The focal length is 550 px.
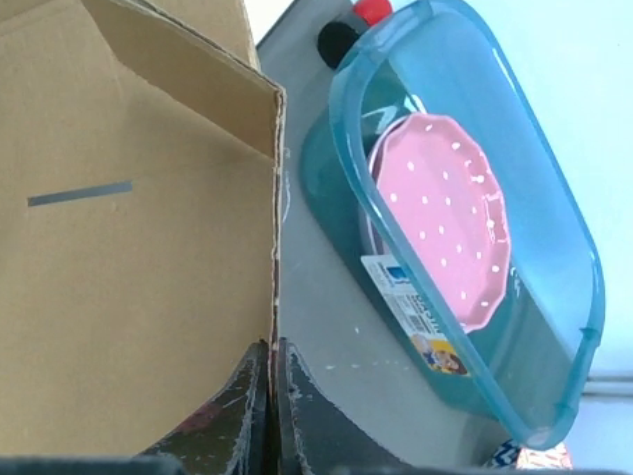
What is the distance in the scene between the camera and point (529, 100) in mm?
528

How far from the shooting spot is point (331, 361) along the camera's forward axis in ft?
1.364

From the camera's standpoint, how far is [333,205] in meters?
0.418

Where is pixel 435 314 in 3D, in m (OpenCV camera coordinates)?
(0.082, 0.053, 0.380)

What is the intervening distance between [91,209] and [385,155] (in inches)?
11.56

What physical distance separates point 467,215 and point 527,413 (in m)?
0.189

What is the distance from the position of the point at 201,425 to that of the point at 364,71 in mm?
320

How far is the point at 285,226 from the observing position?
40.9 centimetres

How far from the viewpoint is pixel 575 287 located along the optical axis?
583mm

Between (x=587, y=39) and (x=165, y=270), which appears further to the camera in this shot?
(x=587, y=39)

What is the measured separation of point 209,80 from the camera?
0.158 meters

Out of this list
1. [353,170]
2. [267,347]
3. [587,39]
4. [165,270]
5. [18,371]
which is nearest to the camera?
[267,347]

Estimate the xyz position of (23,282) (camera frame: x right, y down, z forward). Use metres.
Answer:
(-0.121, 0.018, 0.217)

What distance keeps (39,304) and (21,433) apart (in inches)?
2.06

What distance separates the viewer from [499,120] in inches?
20.83

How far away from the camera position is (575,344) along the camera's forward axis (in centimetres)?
54.5

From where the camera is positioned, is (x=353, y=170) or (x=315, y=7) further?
(x=315, y=7)

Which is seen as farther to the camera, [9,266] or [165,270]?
[9,266]

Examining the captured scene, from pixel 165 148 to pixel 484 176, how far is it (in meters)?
0.414

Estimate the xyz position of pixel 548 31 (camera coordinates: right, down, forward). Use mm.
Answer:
(194, -172, 480)

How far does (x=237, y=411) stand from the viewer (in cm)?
9.3

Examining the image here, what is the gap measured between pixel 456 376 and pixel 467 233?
0.147 metres

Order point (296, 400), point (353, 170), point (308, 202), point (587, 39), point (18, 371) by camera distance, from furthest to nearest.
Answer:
1. point (587, 39)
2. point (308, 202)
3. point (353, 170)
4. point (18, 371)
5. point (296, 400)
